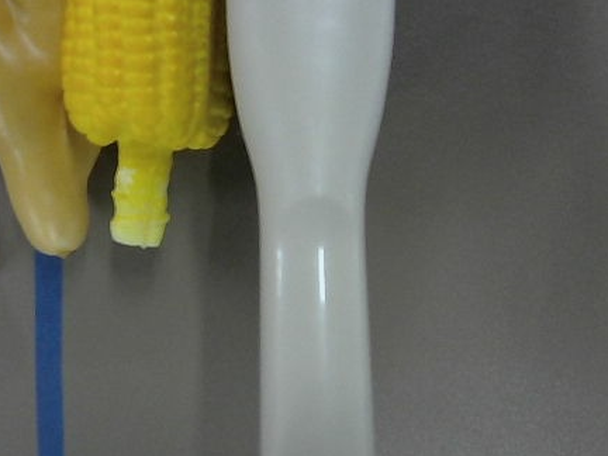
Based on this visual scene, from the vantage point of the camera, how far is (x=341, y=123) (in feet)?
0.435

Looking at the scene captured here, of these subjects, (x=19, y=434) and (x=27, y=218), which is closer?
(x=27, y=218)

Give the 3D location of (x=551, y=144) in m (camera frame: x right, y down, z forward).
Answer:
(0.078, -0.027, 0.211)

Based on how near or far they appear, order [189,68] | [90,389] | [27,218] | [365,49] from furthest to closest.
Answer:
[90,389] > [27,218] > [189,68] > [365,49]

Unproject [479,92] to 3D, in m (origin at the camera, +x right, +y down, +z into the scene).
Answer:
(0.055, -0.043, 0.208)

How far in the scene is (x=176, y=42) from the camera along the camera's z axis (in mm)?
164

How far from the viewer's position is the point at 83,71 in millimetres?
167

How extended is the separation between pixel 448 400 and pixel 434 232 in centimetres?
5.9

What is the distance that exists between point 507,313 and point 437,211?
0.042 m

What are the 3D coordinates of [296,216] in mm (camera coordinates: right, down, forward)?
(-2, -2, 133)

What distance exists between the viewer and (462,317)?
0.224m

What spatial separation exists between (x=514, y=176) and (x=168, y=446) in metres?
0.153

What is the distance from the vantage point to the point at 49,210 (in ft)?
0.628

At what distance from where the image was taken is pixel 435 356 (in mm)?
227

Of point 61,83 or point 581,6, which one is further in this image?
point 581,6

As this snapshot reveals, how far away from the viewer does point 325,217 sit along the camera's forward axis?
0.436 ft

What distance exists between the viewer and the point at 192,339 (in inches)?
9.00

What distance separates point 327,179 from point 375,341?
0.107 metres

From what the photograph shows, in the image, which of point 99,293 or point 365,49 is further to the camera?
point 99,293

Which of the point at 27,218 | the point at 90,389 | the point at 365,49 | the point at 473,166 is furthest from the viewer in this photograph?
the point at 90,389

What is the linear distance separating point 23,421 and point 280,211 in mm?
161

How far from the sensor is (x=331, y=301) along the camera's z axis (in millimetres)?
133

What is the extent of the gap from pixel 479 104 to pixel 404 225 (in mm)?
45
